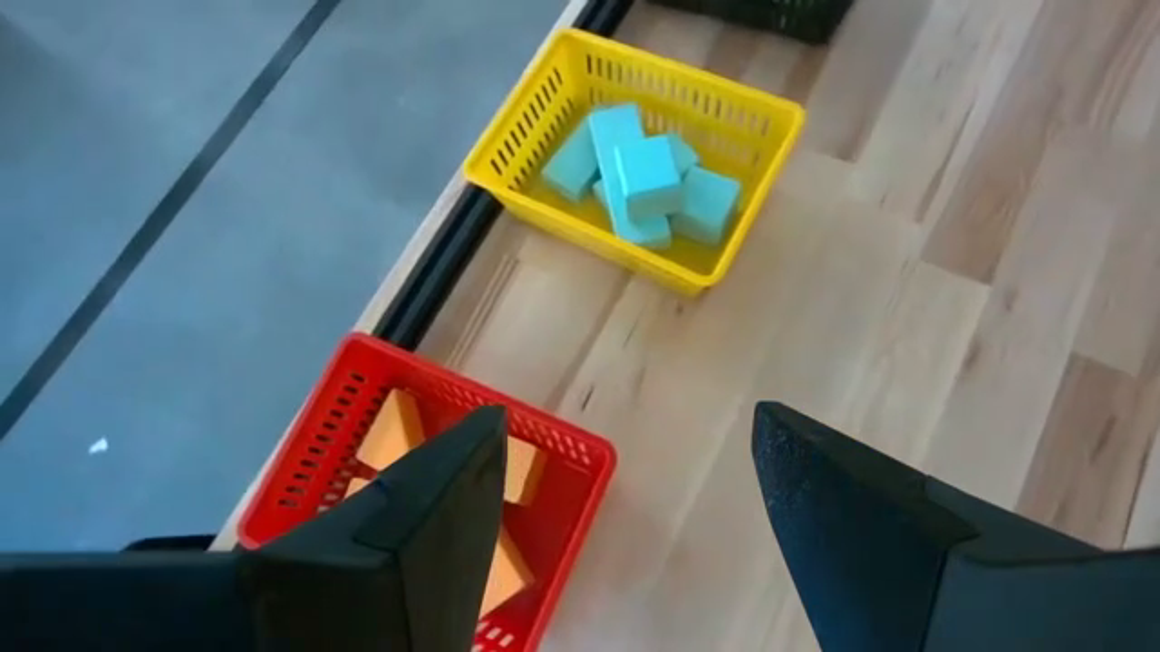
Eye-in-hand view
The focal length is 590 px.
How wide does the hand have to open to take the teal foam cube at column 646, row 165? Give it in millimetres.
28 millimeters
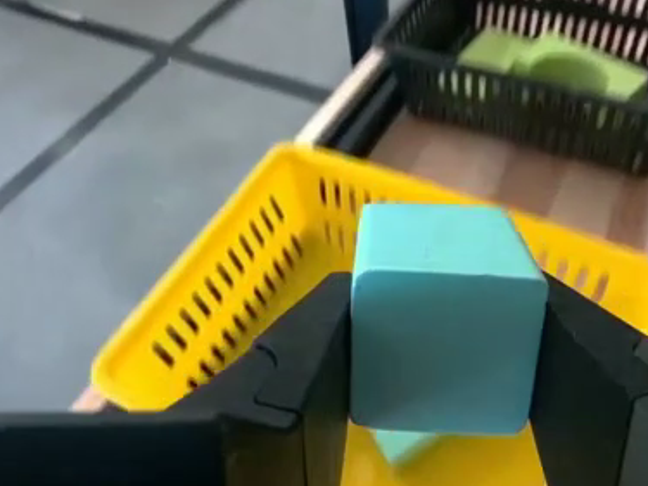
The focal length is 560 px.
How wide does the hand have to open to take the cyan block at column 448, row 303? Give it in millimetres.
29 millimeters
